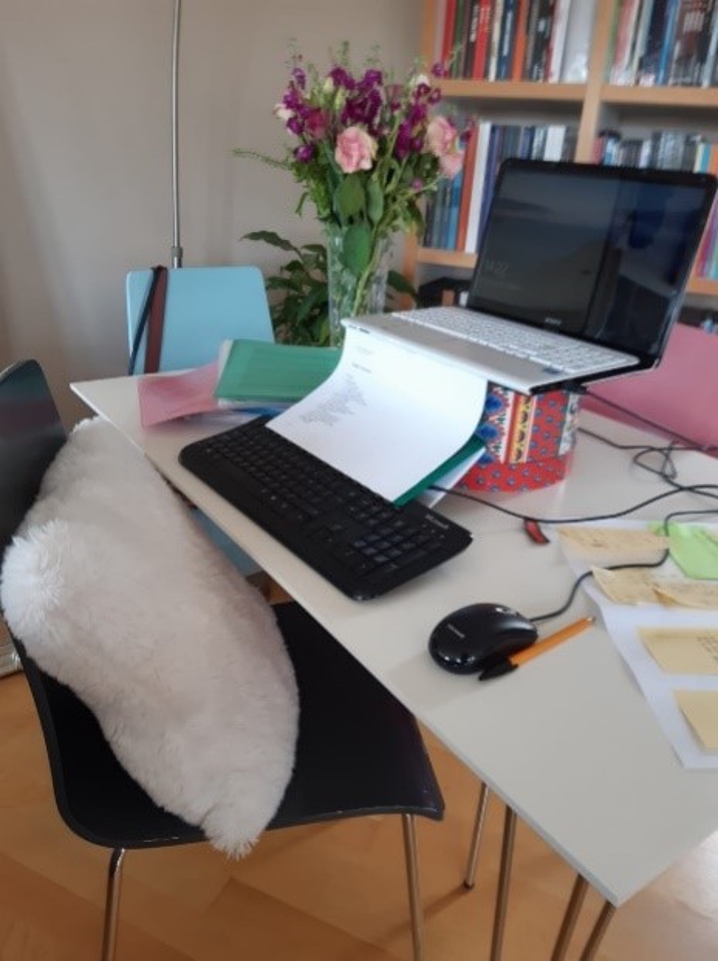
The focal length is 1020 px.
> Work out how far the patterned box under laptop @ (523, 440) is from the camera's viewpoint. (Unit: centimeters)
I'd say 131.6 centimeters.
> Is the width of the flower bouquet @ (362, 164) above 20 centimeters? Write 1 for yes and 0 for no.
1
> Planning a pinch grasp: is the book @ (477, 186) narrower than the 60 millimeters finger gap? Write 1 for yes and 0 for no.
1
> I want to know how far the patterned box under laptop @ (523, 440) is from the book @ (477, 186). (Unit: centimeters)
Around 124.3 centimeters, point to point.
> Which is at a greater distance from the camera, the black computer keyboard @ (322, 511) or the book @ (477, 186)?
Looks like the book.
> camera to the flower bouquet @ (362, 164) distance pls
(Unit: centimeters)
148.9 centimeters.
